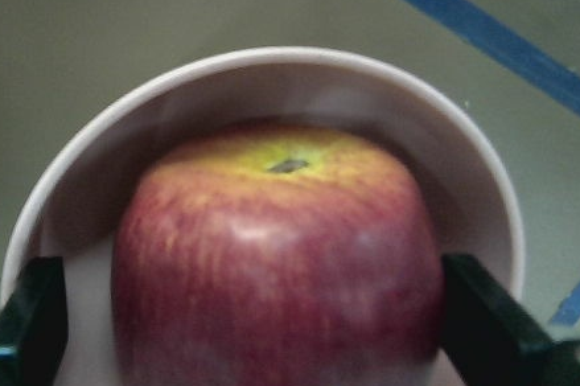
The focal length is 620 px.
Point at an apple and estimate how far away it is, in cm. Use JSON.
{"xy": [276, 271], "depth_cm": 12.1}
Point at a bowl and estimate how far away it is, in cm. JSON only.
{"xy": [323, 86], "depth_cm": 16.8}
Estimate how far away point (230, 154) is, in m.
0.148
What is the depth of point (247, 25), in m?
0.174
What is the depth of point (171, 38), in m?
0.173
